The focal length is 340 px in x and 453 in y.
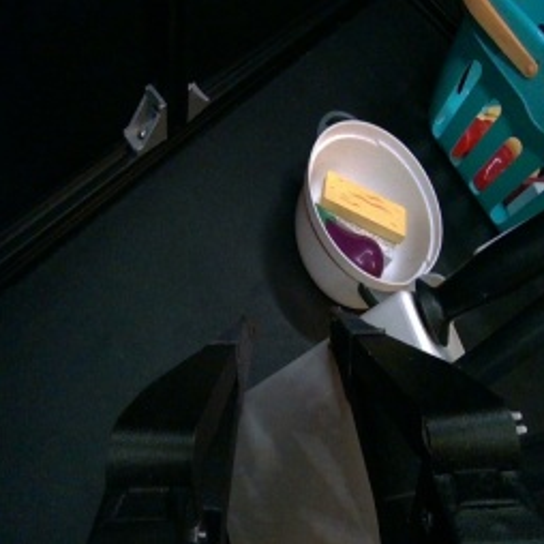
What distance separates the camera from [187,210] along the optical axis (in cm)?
27.7

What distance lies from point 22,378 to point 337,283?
0.710 ft

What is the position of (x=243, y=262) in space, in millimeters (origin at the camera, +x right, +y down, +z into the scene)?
(-24, -6, 275)

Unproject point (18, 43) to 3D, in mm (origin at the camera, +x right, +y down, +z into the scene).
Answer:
(-128, -86, 169)

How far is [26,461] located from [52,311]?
0.230ft

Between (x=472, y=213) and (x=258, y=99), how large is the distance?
0.828ft

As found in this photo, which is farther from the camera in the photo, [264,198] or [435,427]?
[264,198]

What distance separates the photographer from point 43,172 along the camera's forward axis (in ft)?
0.730

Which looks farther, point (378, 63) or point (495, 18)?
point (378, 63)

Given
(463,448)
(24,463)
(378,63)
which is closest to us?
(463,448)

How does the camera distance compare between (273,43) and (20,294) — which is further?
(273,43)

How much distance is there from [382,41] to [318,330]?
32.5 centimetres

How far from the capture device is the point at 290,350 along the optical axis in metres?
0.261

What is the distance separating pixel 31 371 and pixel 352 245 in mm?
233

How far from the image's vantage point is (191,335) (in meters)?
0.245

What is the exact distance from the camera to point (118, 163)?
10.00 inches

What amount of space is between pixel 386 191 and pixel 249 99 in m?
0.151

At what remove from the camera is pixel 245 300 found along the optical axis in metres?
0.265

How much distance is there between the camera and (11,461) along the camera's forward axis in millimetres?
192

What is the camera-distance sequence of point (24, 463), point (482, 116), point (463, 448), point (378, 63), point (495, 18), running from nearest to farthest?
1. point (463, 448)
2. point (24, 463)
3. point (495, 18)
4. point (482, 116)
5. point (378, 63)

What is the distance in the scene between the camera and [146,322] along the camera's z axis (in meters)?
0.239

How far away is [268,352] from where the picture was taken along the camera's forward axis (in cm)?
25.6

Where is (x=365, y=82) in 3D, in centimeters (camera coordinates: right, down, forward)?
(11.0, -16.9, 39.6)
